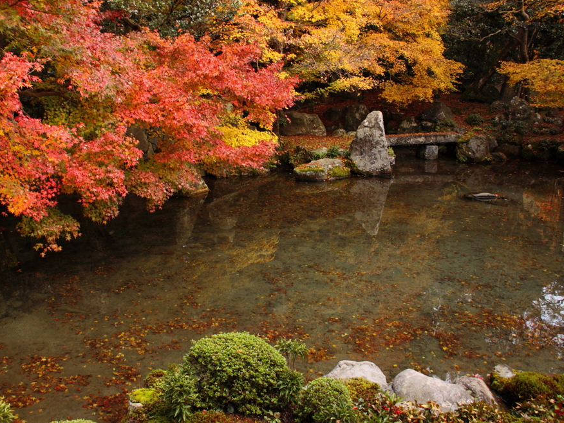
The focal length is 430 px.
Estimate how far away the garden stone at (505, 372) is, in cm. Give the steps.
Endpoints: (495, 365), (512, 377)
Actual size: about 23.8 cm
Size in the image = sqrt((512 - 495)^2 + (377 - 365)^2) = 21 px
Distance = focal length * actual size / size in the image = 430 * 23.8 / 21 = 487.3 cm
